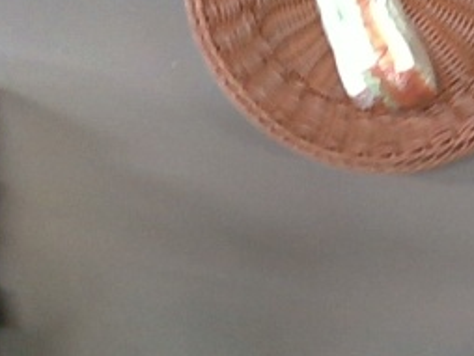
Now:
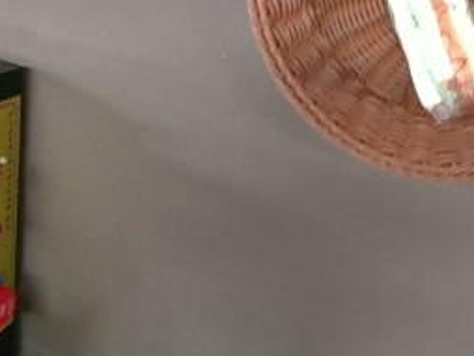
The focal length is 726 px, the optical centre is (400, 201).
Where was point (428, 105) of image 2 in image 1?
[354, 93]
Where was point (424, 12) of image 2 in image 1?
[349, 6]
